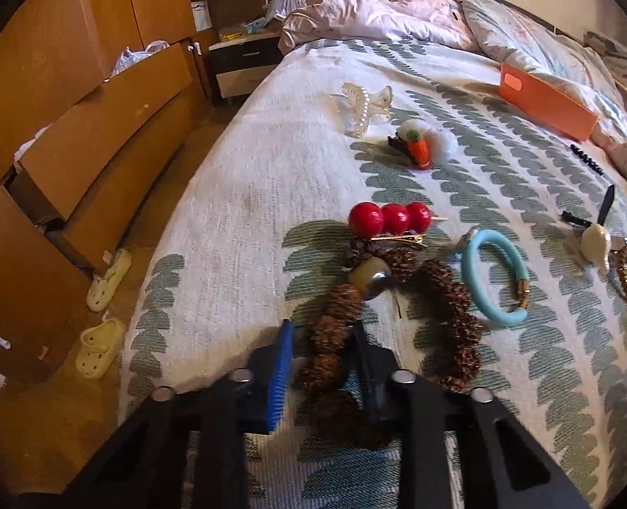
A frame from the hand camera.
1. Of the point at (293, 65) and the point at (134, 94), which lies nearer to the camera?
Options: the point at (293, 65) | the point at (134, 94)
the point at (293, 65)
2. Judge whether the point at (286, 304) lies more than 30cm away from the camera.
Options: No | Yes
No
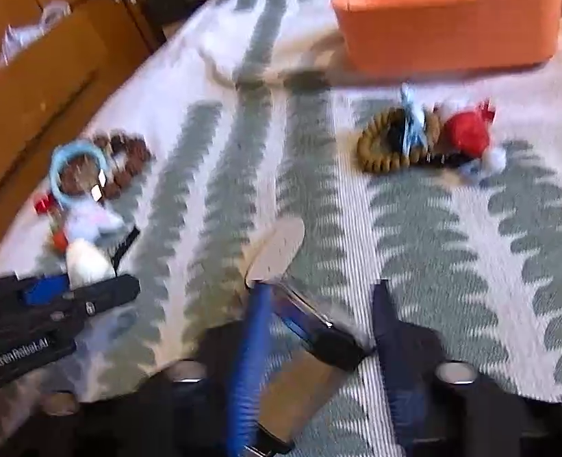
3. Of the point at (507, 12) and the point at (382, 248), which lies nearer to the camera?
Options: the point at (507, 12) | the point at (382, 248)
the point at (382, 248)
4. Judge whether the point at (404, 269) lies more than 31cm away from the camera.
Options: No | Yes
No
